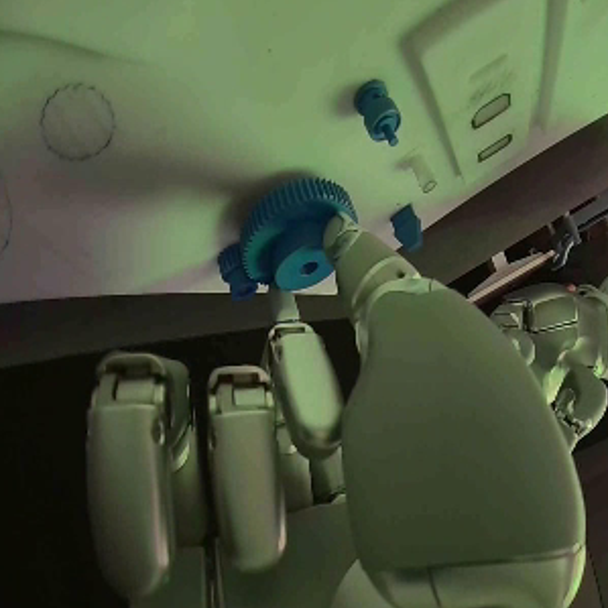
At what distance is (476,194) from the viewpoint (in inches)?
8.36

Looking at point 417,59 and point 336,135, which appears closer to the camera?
point 417,59

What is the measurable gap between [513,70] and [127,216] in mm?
175

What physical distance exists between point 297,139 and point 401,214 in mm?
111

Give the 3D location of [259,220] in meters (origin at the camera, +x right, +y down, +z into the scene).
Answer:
(-0.021, -0.031, 0.125)

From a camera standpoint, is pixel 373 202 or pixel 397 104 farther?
pixel 373 202

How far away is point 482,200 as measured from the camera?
0.755 ft

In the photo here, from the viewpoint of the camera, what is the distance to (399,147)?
13.3cm

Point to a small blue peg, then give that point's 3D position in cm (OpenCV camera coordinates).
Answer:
(377, 108), at (2.5, -6.0, 9.4)

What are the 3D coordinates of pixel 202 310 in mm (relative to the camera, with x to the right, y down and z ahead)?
(-85, 3, 225)

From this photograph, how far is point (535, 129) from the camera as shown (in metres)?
0.13

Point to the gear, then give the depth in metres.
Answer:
[295, 232], 0.132 metres

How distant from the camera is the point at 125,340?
0.20 meters

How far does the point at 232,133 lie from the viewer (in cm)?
9.6

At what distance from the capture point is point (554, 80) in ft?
0.29

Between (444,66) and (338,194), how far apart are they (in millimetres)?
67

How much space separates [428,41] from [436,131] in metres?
0.06

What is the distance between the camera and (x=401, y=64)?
8.8cm

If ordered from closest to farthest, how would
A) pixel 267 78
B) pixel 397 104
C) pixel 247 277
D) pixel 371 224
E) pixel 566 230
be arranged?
pixel 267 78, pixel 397 104, pixel 247 277, pixel 371 224, pixel 566 230
